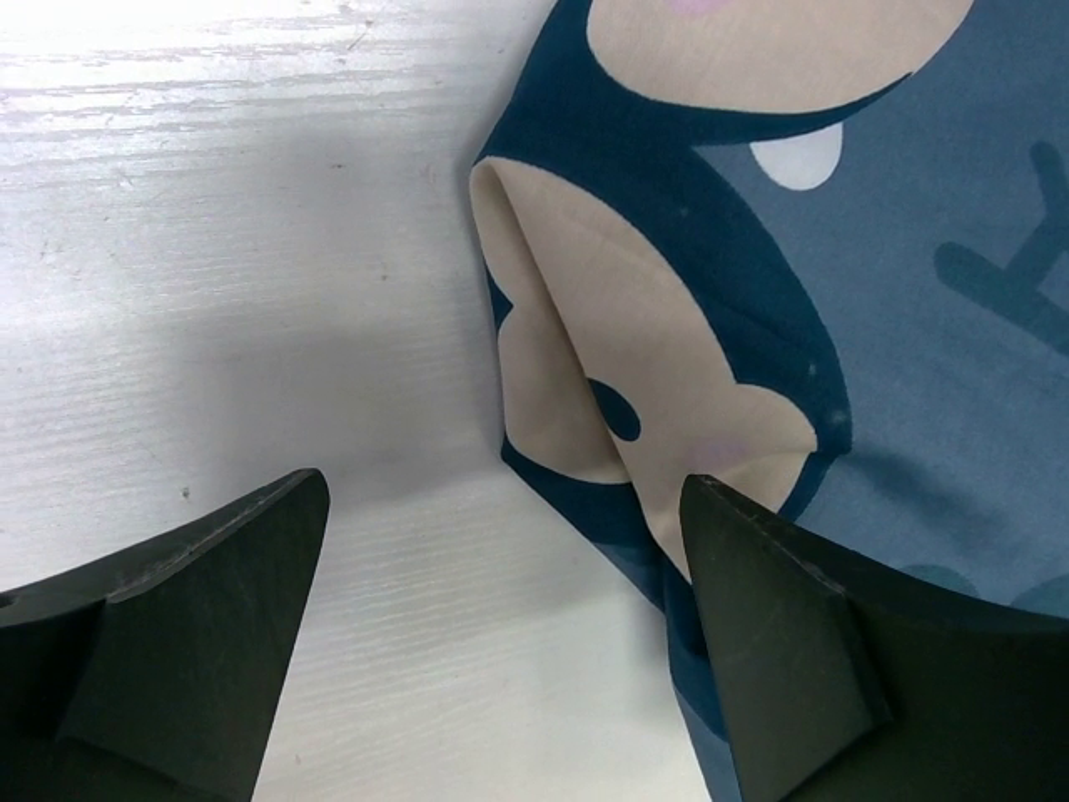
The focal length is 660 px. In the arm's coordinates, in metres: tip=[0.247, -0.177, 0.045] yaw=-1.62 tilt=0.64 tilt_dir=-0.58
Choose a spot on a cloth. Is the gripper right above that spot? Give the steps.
Cloth: at (889, 233)
Spot straight below the gripper: (472, 443)
Offset right in the image ≈ 0.112 m
Offset up in the image ≈ 0.053 m
Image right, in the arm's axes = (cos(yaw), sin(yaw)) = (cos(-1.62), sin(-1.62)) = (-0.049, -0.999)
Image up, in the arm's axes = (-sin(yaw), cos(yaw)) = (0.999, -0.049)
Move = offset right * image right + offset up * image up = 0.112 * (-0.049, -0.999) + 0.053 * (0.999, -0.049) = (0.047, -0.114) m
New position = tip + move = (0.247, -0.177) + (0.047, -0.114) = (0.294, -0.291) m
Length of the move = sqrt(0.047^2 + (-0.114)^2) = 0.123 m
Lined up (within 0.02 m)? 0.123 >= 0.02, so no
